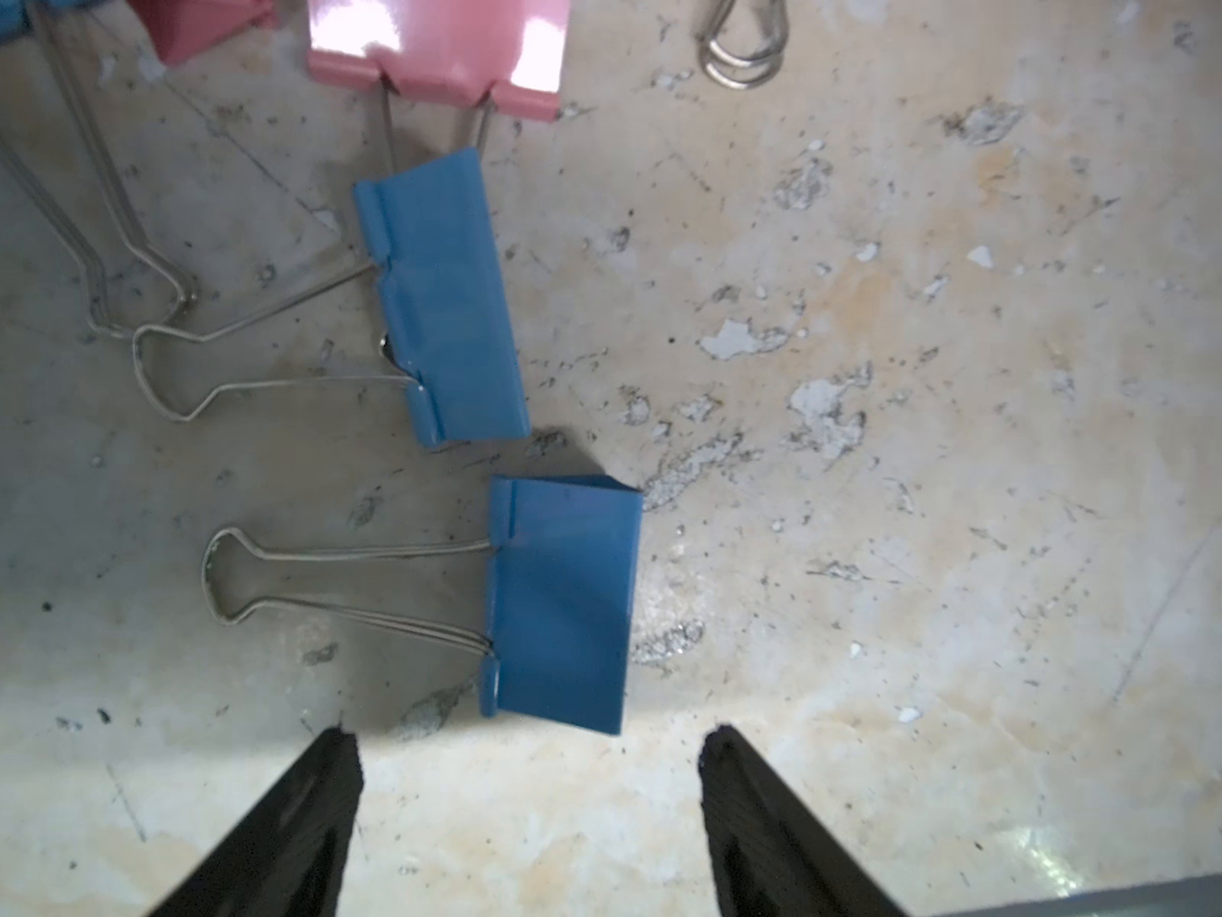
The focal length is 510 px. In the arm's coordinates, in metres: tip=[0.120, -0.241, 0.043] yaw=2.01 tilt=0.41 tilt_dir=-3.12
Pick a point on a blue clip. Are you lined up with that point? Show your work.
Blue clip: at (559, 604)
Where the gripper would land: (526, 695)
Error right in the picture ≈ 0.007 m
Error up in the picture ≈ 0.020 m
Picture right, in the arm's axes = (cos(yaw), sin(yaw)) = (cos(2.01), sin(2.01)) = (-0.425, 0.905)
Picture up, in the arm's axes = (-sin(yaw), cos(yaw)) = (-0.905, -0.425)
Move = error right × picture right + error up × picture up = 0.007 × (-0.425, 0.905) + 0.020 × (-0.905, -0.425) = (-0.021, -0.002) m
New position = tip + move = (0.120, -0.241) + (-0.021, -0.002) = (0.099, -0.243) m
Distance to move = √((-0.021)² + (-0.002)²) = 0.021 m
Lined up (within 0.02 m)? 0.021 ≥ 0.02, so no
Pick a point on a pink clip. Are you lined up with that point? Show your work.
Pink clip: at (440, 56)
Where the gripper would land: (526, 695)
Error right in the picture ≈ -0.016 m
Error up in the picture ≈ 0.125 m
Picture right, in the arm's axes = (cos(yaw), sin(yaw)) = (cos(2.01), sin(2.01)) = (-0.425, 0.905)
Picture up, in the arm's axes = (-sin(yaw), cos(yaw)) = (-0.905, -0.425)
Move = error right × picture right + error up × picture up = -0.016 × (-0.425, 0.905) + 0.125 × (-0.905, -0.425) = (-0.106, -0.068) m
New position = tip + move = (0.120, -0.241) + (-0.106, -0.068) = (0.014, -0.309) m
Distance to move = √((-0.106)² + (-0.068)²) = 0.126 m
Lined up (within 0.02 m)? 0.126 ≥ 0.02, so no
